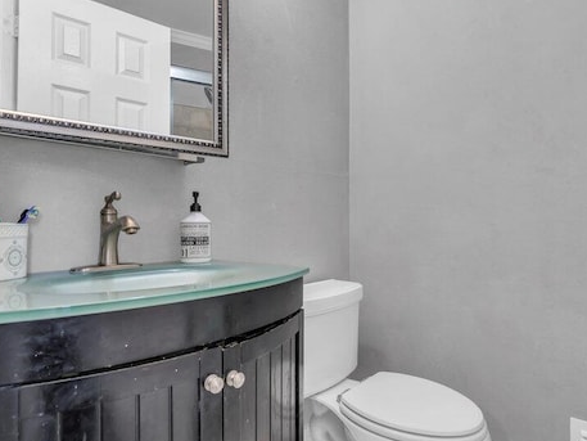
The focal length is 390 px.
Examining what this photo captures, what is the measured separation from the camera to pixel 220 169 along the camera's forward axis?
4.72 ft

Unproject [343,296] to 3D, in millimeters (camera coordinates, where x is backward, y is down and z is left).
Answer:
(-1492, 293, -200)

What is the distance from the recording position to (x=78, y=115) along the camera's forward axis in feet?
3.63

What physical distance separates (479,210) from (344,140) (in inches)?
29.7

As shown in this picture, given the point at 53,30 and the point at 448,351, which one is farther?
the point at 448,351

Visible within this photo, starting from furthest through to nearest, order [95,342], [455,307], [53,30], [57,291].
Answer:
1. [455,307]
2. [53,30]
3. [57,291]
4. [95,342]

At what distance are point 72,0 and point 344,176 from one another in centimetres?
123

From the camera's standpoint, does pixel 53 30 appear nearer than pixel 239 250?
Yes

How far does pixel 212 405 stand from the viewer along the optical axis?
77 cm

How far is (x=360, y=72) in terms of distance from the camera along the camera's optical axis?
192cm

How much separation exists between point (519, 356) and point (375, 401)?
0.60m

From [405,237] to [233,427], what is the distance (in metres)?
1.17

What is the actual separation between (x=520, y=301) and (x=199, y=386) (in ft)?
3.96

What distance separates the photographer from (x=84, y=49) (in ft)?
3.69

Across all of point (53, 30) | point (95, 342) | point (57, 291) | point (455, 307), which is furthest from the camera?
point (455, 307)

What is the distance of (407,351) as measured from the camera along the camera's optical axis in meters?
1.72

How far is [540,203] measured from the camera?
4.38 ft

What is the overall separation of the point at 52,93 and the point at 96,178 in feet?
0.78

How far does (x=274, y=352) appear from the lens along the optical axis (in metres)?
0.92

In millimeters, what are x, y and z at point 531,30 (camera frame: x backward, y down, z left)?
(-1358, -710, -888)

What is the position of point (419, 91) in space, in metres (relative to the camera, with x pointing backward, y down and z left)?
(-1.69, -0.58, -0.57)

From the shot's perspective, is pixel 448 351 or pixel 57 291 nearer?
pixel 57 291

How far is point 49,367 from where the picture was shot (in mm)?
632
